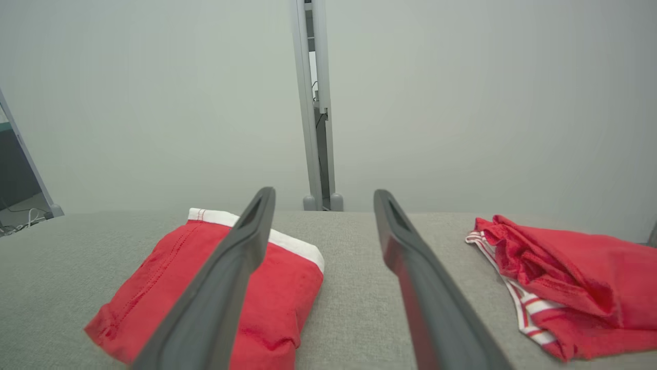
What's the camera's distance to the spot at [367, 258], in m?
Around 0.310 m.

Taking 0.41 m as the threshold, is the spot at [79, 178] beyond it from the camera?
yes

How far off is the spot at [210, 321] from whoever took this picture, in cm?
Approximately 5.6 cm.

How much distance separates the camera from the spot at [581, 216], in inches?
I'd estimate 27.5 in.

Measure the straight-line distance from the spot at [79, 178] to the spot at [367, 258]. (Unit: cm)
That's roughly 109.4 cm.

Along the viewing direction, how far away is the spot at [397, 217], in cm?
Around 9.3 cm.

